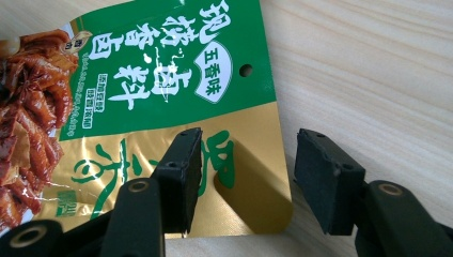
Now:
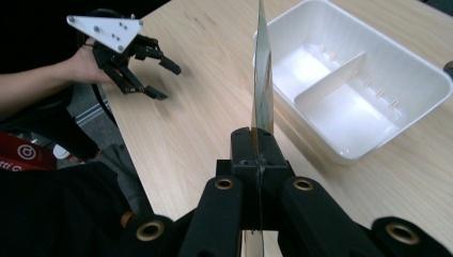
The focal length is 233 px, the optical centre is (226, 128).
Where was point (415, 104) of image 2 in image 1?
out of view
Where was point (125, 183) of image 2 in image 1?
out of view
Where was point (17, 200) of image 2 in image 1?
out of view
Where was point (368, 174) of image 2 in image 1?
out of view
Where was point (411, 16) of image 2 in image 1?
out of view
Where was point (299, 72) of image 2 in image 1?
out of view
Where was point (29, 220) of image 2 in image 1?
out of view
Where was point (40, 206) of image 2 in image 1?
out of view
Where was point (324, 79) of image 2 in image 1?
out of view
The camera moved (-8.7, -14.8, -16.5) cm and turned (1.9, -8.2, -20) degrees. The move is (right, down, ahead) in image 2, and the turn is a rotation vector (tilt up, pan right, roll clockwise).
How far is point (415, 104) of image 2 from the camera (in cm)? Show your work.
Match in image 1: out of view, so can't triangulate
Depth ≈ 30.9 cm
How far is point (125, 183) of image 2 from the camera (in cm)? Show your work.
Match in image 1: out of view, so can't triangulate
Depth ≈ 45.7 cm
